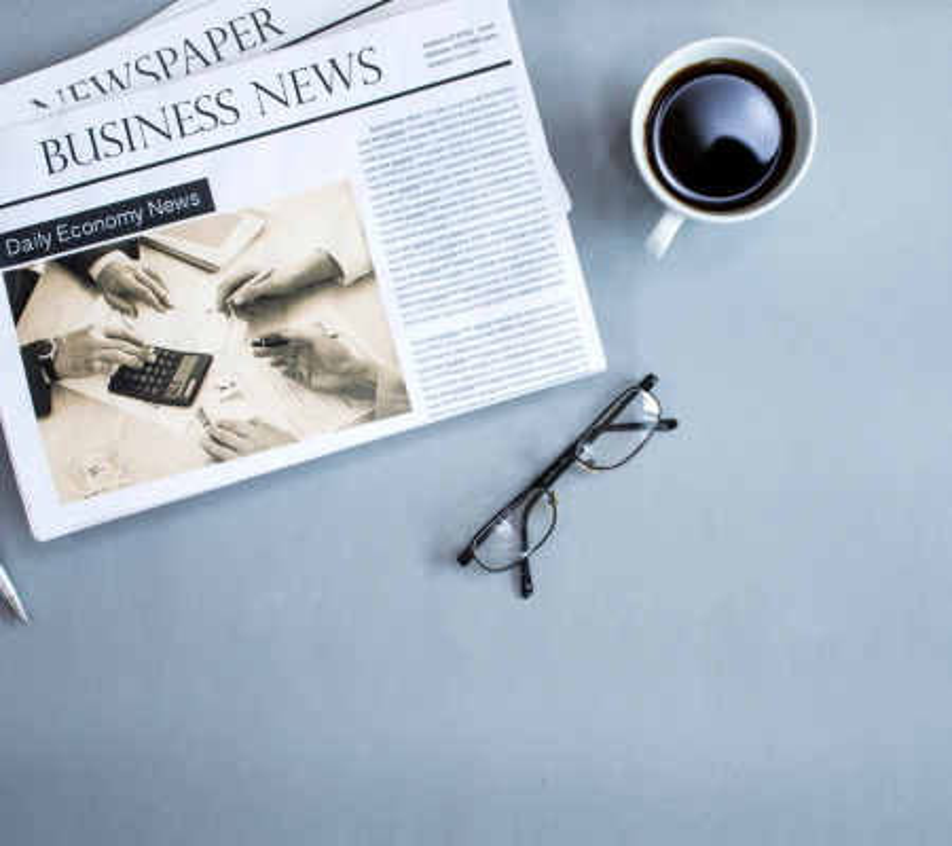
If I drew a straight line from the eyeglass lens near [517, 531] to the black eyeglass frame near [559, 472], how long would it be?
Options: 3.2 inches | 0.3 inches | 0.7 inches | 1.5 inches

1.5 inches

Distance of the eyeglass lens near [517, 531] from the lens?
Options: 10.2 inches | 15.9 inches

15.9 inches

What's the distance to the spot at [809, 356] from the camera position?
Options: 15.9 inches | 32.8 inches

15.9 inches

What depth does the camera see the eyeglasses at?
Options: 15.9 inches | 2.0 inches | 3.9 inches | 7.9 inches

15.9 inches

